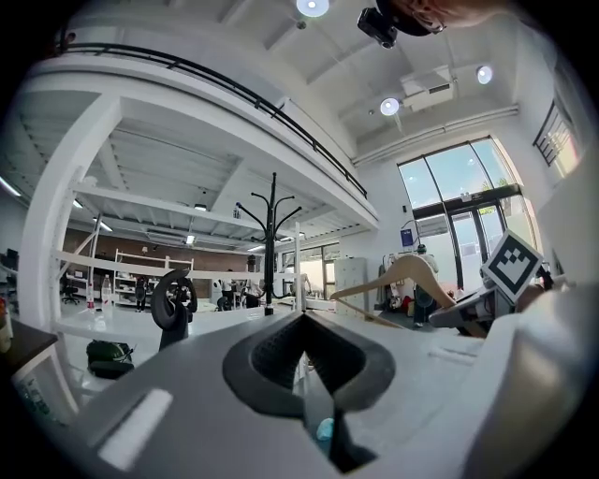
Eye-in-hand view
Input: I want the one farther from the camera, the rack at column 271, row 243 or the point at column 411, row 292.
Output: the point at column 411, row 292
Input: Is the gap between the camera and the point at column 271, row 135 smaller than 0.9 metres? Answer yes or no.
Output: no
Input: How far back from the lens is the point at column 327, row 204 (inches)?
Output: ~114.6 inches
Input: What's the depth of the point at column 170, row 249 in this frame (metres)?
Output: ~3.632 metres
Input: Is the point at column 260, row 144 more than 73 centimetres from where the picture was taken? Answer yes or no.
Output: yes
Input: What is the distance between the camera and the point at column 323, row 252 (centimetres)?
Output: ~538.7 centimetres
